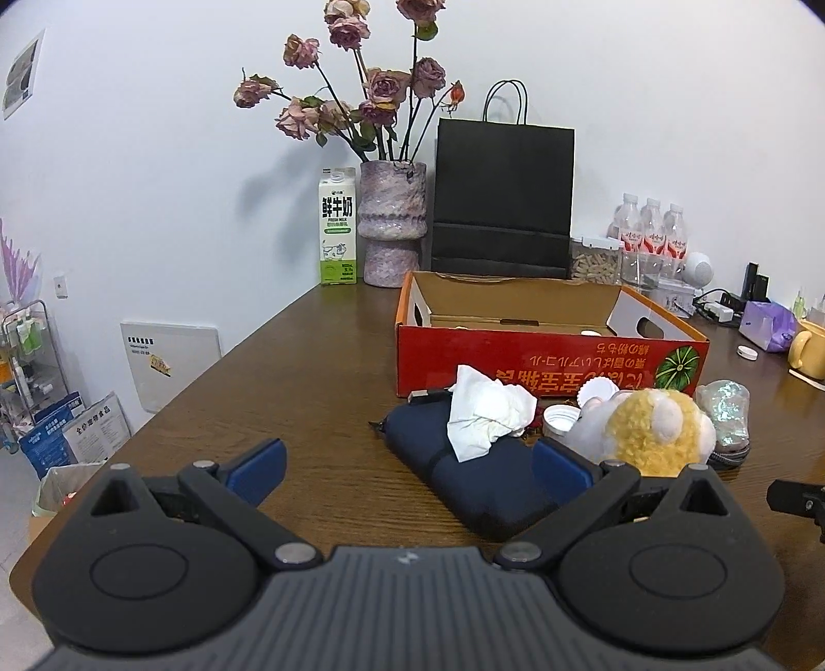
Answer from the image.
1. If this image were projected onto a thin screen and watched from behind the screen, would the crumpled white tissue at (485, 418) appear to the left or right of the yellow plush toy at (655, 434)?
Right
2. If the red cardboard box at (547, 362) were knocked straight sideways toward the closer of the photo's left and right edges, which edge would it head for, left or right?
Right
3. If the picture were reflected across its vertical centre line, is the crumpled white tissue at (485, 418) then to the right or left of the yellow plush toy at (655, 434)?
Right
